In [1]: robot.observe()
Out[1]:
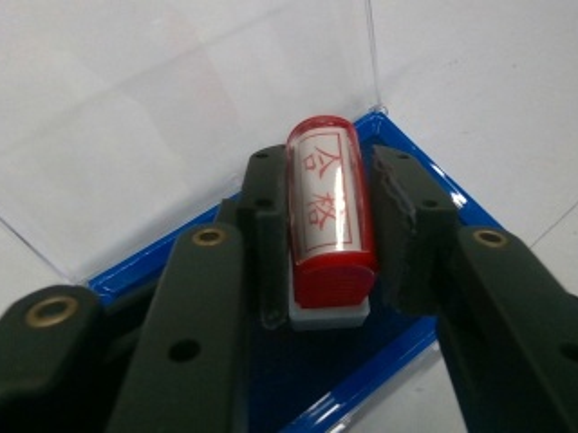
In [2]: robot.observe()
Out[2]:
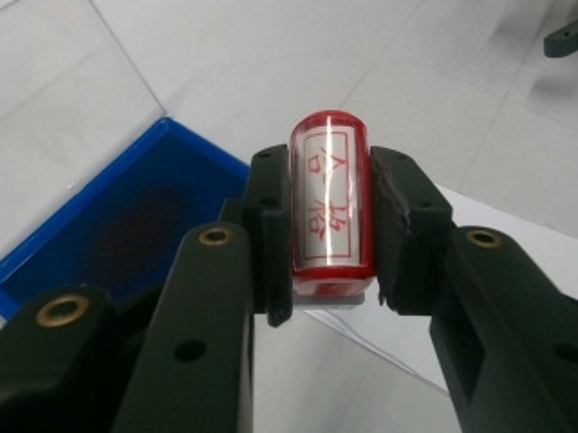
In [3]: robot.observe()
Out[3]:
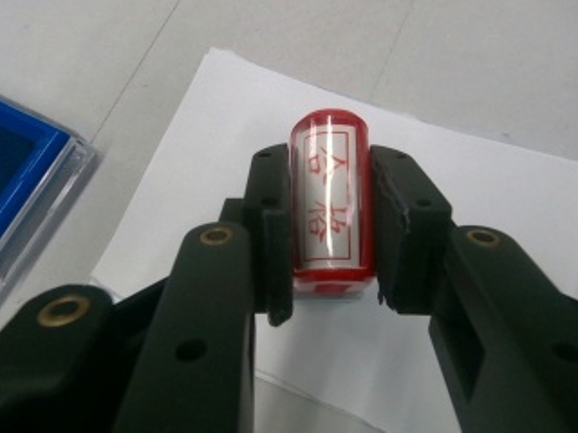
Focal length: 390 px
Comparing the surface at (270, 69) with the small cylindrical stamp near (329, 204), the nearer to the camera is the small cylindrical stamp near (329, 204).
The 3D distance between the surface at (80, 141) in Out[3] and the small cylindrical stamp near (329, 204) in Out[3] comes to 9.7 centimeters.
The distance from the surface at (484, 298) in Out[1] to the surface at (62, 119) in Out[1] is 19.8 centimeters.
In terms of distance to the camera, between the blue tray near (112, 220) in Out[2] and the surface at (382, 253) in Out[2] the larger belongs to the blue tray near (112, 220) in Out[2].
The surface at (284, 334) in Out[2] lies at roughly 19.4 centimeters from the camera.
